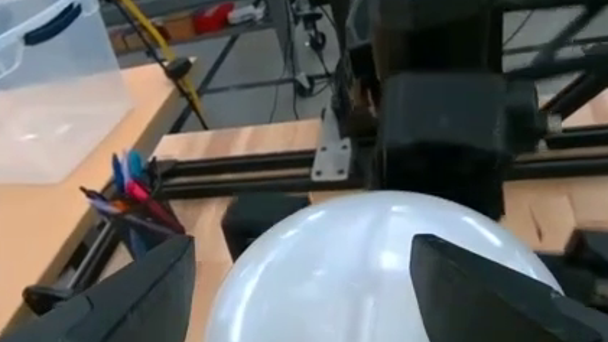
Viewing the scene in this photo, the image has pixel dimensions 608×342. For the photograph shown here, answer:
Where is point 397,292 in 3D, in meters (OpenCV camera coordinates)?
(0.024, 0.031, 0.121)

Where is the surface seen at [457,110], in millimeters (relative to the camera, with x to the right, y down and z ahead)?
(66, -26, 211)

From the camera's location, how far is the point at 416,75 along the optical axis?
0.746ft

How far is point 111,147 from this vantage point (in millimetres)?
811

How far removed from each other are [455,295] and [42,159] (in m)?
0.797

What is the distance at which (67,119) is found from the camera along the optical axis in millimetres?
769

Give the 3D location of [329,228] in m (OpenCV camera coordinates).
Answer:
(0.007, 0.016, 0.131)

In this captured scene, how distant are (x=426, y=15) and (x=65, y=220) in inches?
25.72

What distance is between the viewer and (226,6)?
82.04 inches

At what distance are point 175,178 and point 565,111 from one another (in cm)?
50.9

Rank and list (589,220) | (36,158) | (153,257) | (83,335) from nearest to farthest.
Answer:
(83,335), (153,257), (589,220), (36,158)

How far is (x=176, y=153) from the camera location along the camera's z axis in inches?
29.75

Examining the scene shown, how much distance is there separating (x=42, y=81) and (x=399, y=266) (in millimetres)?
748

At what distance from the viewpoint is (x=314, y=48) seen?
2.261 m

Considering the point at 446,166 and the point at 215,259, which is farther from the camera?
the point at 215,259

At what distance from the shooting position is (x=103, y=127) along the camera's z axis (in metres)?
0.836

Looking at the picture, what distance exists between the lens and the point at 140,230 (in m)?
0.569

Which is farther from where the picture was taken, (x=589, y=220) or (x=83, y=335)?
(x=589, y=220)

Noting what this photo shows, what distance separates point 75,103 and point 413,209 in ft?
2.563

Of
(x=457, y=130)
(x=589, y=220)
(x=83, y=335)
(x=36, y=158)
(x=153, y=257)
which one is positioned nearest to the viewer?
(x=83, y=335)

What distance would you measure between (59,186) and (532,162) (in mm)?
715

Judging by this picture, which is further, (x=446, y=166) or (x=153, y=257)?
(x=446, y=166)

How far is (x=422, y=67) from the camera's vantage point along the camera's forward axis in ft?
0.776
